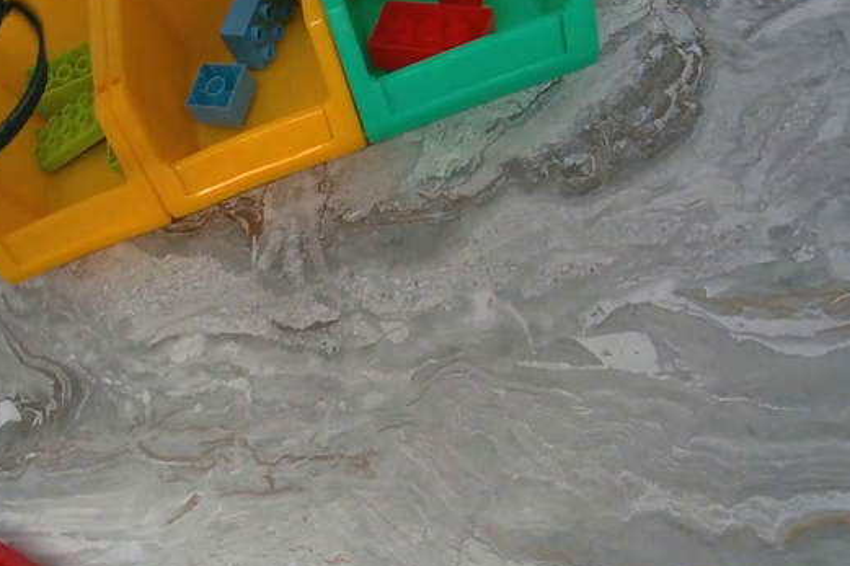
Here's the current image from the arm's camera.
**Guess how far the green container at pixel (x=545, y=36) is from the lens. (in cm)**
30.9 centimeters

**In three-dimensional space, how far apart are the green container at pixel (x=545, y=36) and the oblong light blue lego at pixel (x=222, y=90), in cm?**
18.8 centimeters

**Tell me how far into the scene the oblong light blue lego at pixel (x=222, y=90) sits, measured from the camera. (in cm)**
38.5 centimeters

